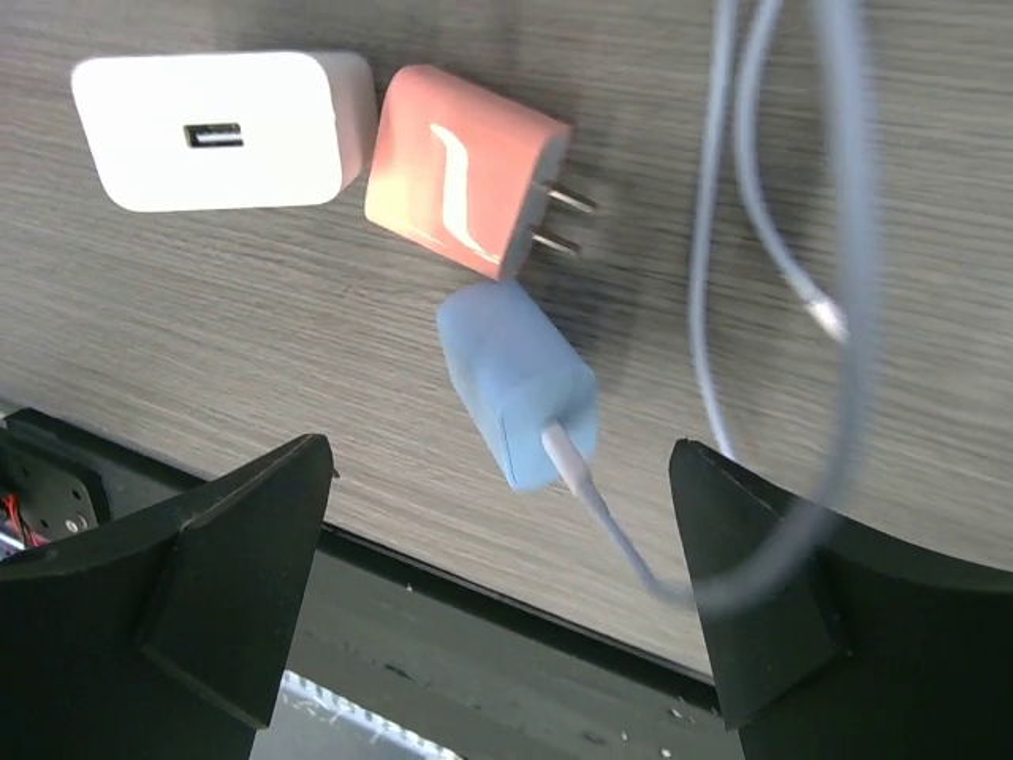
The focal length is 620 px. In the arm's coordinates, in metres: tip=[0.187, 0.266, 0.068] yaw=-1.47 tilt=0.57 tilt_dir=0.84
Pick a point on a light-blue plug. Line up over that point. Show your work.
Light-blue plug: at (521, 385)
Going straight down, the gripper lands at: (511, 437)
Error right in the picture ≈ 0.001 m
Error up in the picture ≈ 0.013 m
Picture right, in the arm's axes = (cos(yaw), sin(yaw)) = (cos(-1.47), sin(-1.47)) = (0.101, -0.995)
Picture up, in the arm's axes = (-sin(yaw), cos(yaw)) = (0.995, 0.101)
Move = error right × picture right + error up × picture up = 0.001 × (0.101, -0.995) + 0.013 × (0.995, 0.101) = (0.013, 0.000) m
Target = tip + move = (0.187, 0.266) + (0.013, 0.000) = (0.200, 0.266) m
Distance to move = √(0.013² + 0.000²) = 0.013 m
Already lined up (within 0.02 m)? 0.013 < 0.02, so yes
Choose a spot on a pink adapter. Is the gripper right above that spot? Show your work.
Pink adapter: at (467, 167)
Going straight down, the gripper lands at: (511, 437)
Error right in the picture ≈ -0.020 m
Error up in the picture ≈ 0.061 m
Picture right, in the arm's axes = (cos(yaw), sin(yaw)) = (cos(-1.47), sin(-1.47)) = (0.101, -0.995)
Picture up, in the arm's axes = (-sin(yaw), cos(yaw)) = (0.995, 0.101)
Move = error right × picture right + error up × picture up = -0.020 × (0.101, -0.995) + 0.061 × (0.995, 0.101) = (0.059, 0.026) m
Target = tip + move = (0.187, 0.266) + (0.059, 0.026) = (0.246, 0.292) m
Distance to move = √(0.059² + 0.026²) = 0.064 m
Lined up (within 0.02 m)? 0.064 ≥ 0.02, so no
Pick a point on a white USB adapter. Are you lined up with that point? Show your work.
White USB adapter: at (223, 130)
Going straight down, the gripper lands at: (511, 437)
Error right in the picture ≈ -0.062 m
Error up in the picture ≈ 0.071 m
Picture right, in the arm's axes = (cos(yaw), sin(yaw)) = (cos(-1.47), sin(-1.47)) = (0.101, -0.995)
Picture up, in the arm's axes = (-sin(yaw), cos(yaw)) = (0.995, 0.101)
Move = error right × picture right + error up × picture up = -0.062 × (0.101, -0.995) + 0.071 × (0.995, 0.101) = (0.064, 0.069) m
Target = tip + move = (0.187, 0.266) + (0.064, 0.069) = (0.251, 0.335) m
Distance to move = √(0.064² + 0.069²) = 0.094 m
Lined up (within 0.02 m)? 0.094 ≥ 0.02, so no
